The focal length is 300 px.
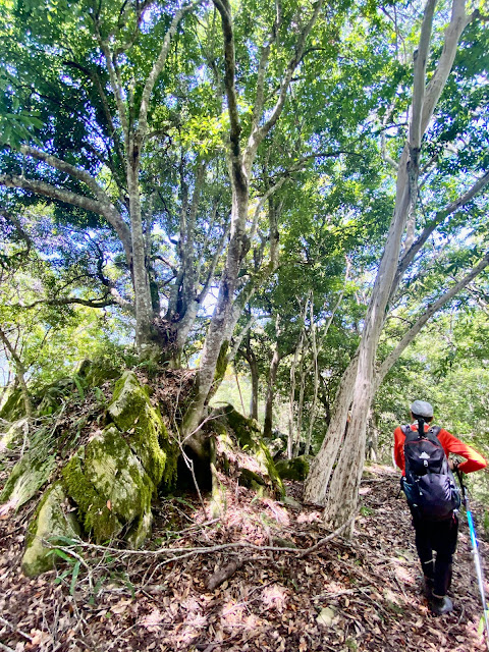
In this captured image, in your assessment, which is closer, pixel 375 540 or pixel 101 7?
pixel 375 540

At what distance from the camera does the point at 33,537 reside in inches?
112

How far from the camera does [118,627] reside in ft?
7.99

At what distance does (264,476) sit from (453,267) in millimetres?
5929

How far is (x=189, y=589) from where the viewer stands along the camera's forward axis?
288cm

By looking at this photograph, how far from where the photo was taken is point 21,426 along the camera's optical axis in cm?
416

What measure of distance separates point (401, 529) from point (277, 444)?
657 centimetres

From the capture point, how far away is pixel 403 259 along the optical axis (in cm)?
552

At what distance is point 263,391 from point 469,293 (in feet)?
50.7

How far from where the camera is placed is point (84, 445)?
348 centimetres

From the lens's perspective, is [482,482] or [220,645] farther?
[482,482]

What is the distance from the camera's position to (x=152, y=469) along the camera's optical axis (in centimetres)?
392

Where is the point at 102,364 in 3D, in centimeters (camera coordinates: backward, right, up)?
(-539, -257, -69)

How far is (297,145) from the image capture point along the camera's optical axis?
24.9 ft

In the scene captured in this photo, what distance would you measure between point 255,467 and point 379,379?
9.21 feet

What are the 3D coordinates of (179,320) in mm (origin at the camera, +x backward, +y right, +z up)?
(-6812, -1475, 128)

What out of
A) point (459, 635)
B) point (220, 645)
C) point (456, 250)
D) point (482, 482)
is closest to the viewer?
point (220, 645)

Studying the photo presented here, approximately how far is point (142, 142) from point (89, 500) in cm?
549

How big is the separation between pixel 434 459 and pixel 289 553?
1.94 metres

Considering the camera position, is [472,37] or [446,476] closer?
[446,476]

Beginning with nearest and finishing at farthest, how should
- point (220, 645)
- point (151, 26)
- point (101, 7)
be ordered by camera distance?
point (220, 645) → point (101, 7) → point (151, 26)

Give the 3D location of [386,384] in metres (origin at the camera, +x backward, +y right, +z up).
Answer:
(-14.05, 6.68, -2.75)

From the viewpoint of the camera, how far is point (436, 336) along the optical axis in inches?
611
